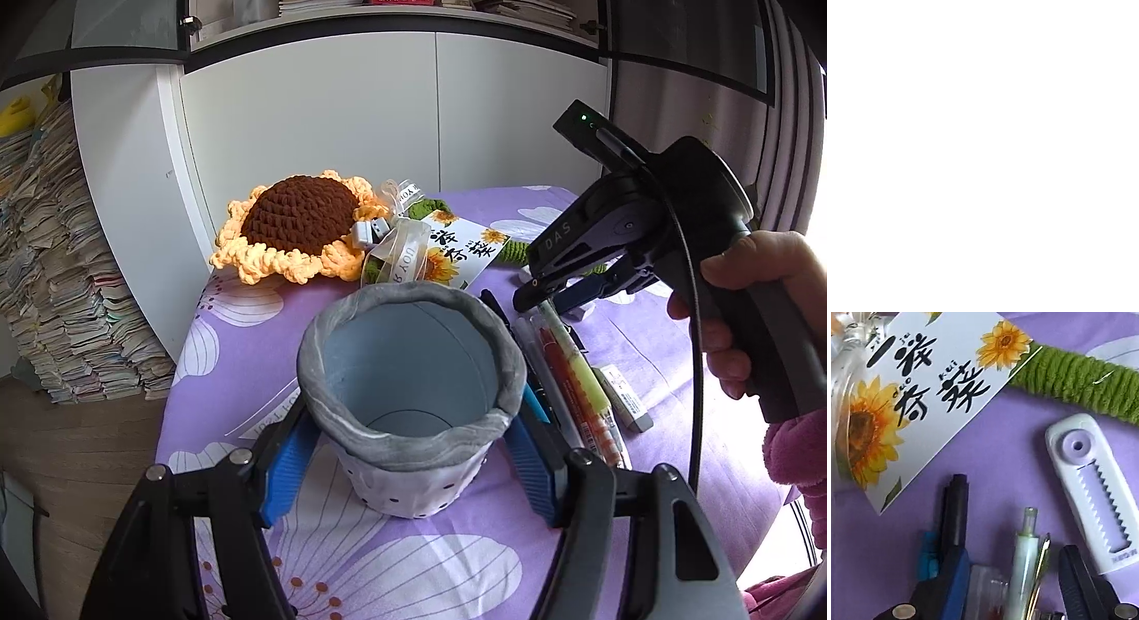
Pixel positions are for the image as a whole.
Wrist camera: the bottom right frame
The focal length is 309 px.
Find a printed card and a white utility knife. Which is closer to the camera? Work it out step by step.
Printed card: at (920, 392), depth ≈ 13.9 cm
White utility knife: at (1100, 502), depth ≈ 11.5 cm
Depths: 11.5 < 13.9
Answer: white utility knife
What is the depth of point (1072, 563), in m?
0.101
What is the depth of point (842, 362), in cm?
12.7
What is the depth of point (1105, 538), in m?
0.111
